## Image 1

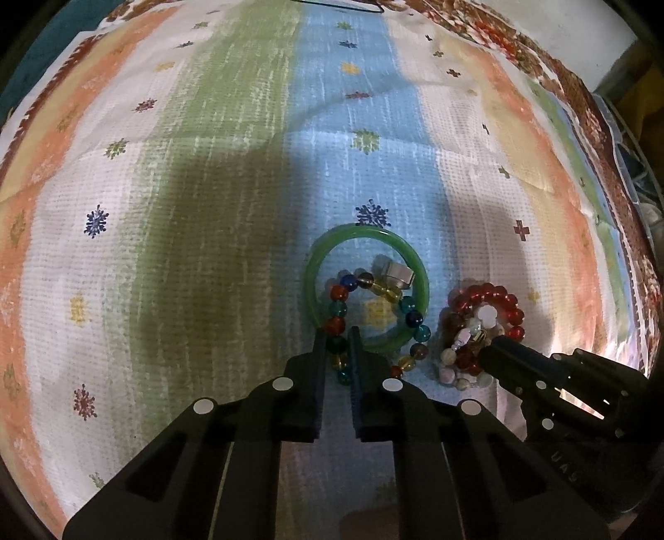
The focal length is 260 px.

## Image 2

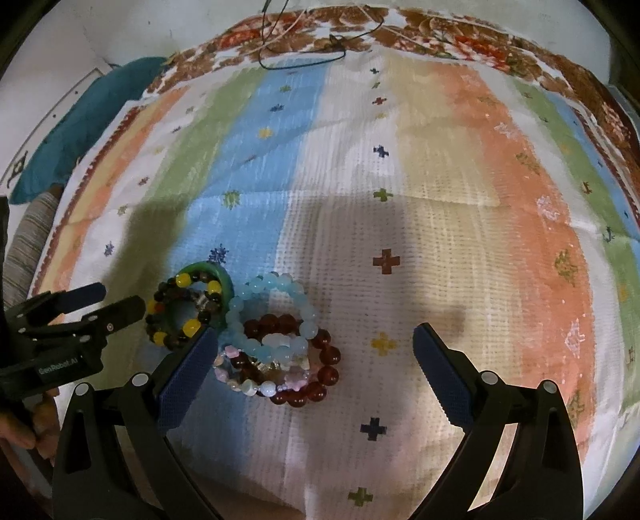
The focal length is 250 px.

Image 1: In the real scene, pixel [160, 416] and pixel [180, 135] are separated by 7.1 inches, point to point.
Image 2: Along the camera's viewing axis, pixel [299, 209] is 8.1 inches out.
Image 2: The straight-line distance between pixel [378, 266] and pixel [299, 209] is 3.3 inches.
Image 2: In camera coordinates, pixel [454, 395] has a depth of 2.7 inches.
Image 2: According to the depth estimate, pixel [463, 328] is 5.7 inches from the camera.
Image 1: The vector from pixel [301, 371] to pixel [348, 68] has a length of 10.1 inches.
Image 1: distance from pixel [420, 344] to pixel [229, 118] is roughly 7.8 inches
